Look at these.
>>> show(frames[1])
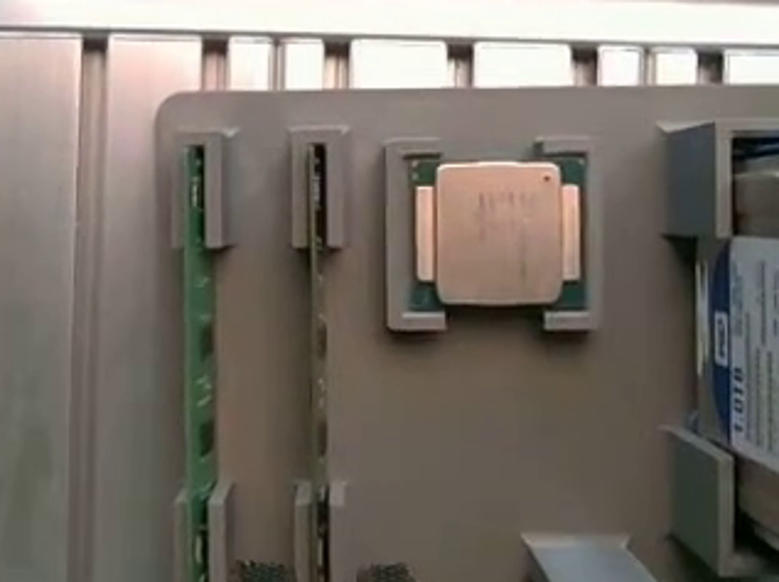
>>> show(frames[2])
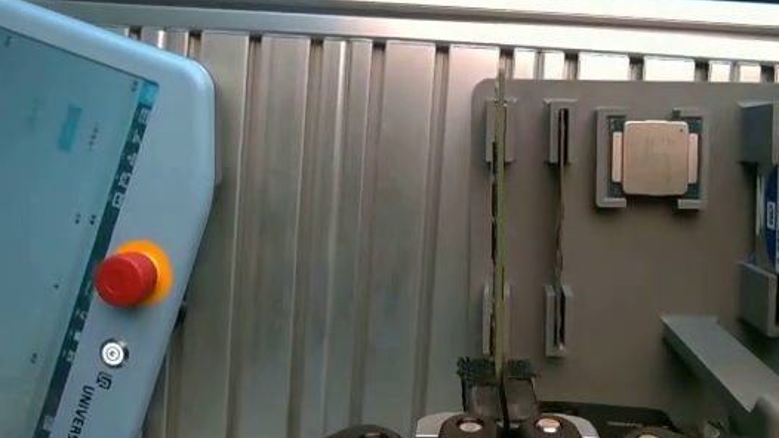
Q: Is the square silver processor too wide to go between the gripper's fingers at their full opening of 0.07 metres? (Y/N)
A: N
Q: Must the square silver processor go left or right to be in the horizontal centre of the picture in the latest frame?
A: Left
